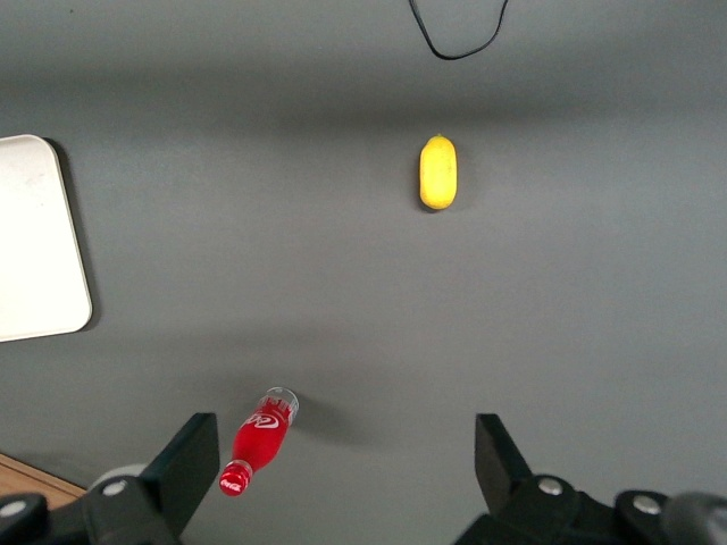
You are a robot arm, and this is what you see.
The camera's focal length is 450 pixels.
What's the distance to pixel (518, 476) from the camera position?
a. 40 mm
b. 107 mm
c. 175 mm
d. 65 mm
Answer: b. 107 mm
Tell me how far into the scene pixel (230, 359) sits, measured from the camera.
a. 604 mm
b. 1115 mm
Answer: a. 604 mm
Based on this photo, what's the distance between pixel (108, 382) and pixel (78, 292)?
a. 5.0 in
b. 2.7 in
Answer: a. 5.0 in
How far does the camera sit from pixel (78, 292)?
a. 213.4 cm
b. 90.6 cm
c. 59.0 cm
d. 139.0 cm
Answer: c. 59.0 cm
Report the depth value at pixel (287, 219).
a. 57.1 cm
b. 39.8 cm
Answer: a. 57.1 cm
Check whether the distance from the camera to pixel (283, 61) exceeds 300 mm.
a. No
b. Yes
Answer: b. Yes
